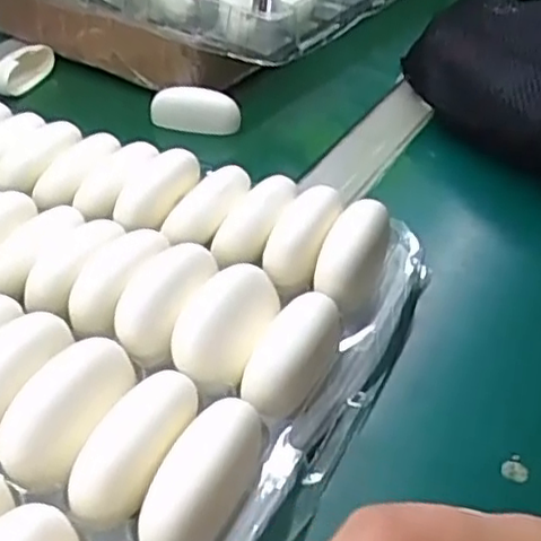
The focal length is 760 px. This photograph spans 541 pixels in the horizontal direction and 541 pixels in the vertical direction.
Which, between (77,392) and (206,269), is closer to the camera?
(77,392)

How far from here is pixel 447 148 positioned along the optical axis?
0.537 m

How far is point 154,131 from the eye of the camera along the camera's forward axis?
1.899 feet

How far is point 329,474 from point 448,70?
31.8cm

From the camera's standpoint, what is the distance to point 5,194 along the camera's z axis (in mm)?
423

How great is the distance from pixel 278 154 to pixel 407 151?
131mm

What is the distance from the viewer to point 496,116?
503mm

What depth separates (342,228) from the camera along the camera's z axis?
1.274 feet

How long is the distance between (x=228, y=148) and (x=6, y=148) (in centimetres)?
18.1

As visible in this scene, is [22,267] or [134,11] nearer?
[22,267]

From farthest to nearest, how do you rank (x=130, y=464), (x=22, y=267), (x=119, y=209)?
1. (x=119, y=209)
2. (x=22, y=267)
3. (x=130, y=464)

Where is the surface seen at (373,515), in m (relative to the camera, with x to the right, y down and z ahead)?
(0.022, 0.053, 0.173)

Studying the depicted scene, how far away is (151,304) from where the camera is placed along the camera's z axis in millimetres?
345

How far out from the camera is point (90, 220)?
41.0 cm

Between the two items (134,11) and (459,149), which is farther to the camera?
(134,11)

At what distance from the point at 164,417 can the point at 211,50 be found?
32.8 centimetres

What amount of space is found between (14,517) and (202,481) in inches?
2.58

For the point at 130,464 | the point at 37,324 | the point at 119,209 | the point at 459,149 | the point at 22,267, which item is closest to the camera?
the point at 130,464

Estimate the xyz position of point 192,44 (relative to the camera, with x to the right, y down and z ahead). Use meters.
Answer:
(-0.058, -0.168, 0.556)

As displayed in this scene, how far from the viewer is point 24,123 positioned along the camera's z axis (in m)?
0.482

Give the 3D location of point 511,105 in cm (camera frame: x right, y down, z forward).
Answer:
(15.6, -10.7, 49.5)

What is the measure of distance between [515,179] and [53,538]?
1.224ft

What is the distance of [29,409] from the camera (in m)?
0.299
